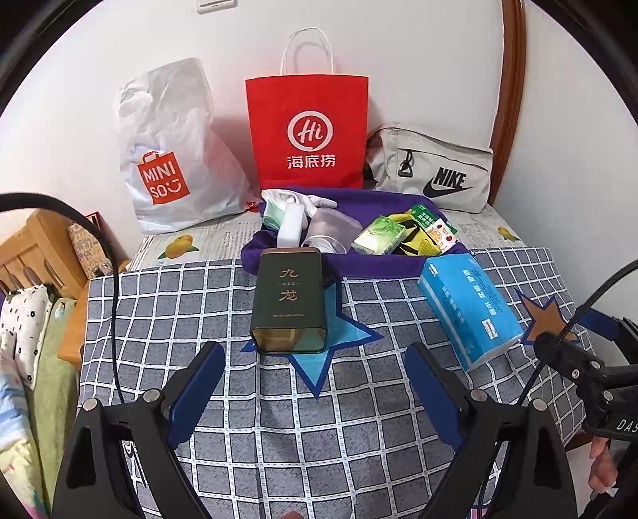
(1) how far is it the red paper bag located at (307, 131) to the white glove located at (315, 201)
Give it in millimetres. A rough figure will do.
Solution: 141
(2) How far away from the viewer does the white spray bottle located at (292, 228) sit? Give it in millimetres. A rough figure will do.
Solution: 350
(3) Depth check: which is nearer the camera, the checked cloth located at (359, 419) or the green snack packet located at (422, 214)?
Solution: checked cloth
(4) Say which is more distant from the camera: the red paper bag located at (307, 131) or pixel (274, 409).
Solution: red paper bag located at (307, 131)
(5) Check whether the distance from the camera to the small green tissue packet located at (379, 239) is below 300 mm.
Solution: No.
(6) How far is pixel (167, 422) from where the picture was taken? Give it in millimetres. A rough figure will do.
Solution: 59
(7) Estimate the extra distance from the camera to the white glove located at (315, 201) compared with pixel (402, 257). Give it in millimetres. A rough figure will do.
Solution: 123
